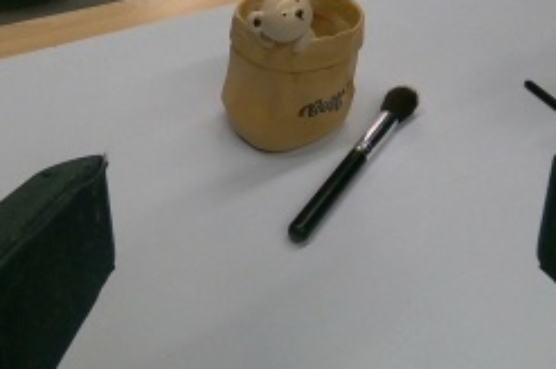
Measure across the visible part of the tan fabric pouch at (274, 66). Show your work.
Physical size ≈ 7.2 cm
Endpoints: (231, 60), (351, 77)
Size in pixels = √((351 − 231)² + (77 − 60)²) = 121 px
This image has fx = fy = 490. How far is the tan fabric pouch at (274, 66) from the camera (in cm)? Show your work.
Distance = focal length × physical size ÷ size in pixels = 490 × 7.2 ÷ 121 = 29.2 cm
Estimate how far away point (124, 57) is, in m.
0.381
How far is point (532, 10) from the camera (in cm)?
48.7
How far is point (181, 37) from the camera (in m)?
0.407
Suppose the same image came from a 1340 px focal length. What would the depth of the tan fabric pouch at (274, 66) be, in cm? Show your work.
Distance = focal length × physical size ÷ size in pixels = 1340 × 7.2 ÷ 121 = 79.7 cm
